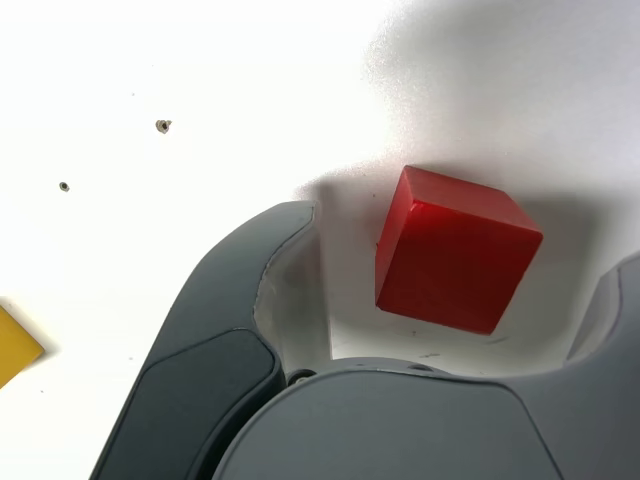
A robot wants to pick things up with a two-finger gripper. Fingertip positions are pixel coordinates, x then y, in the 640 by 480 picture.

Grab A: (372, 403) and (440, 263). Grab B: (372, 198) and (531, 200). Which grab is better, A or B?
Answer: B

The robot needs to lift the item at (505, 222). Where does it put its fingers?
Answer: [[389, 314], [486, 129]]

